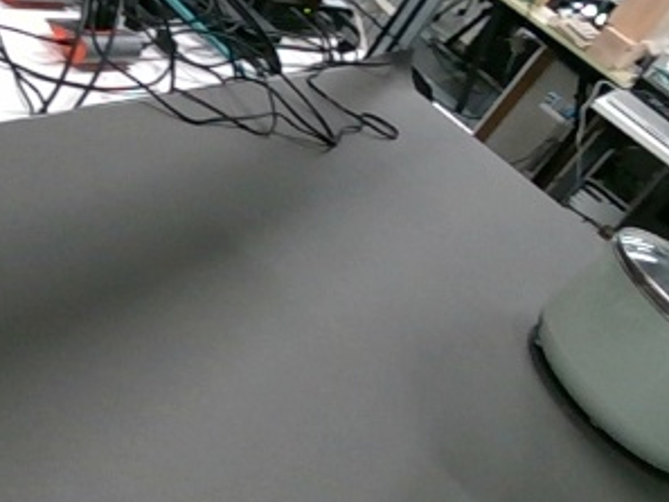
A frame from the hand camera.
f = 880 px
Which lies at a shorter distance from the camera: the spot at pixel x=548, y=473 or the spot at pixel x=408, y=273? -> It's the spot at pixel x=548, y=473.
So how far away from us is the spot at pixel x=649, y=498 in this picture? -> About 834 mm from the camera.
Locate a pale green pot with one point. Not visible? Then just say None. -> x=638, y=399
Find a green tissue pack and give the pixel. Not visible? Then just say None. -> None
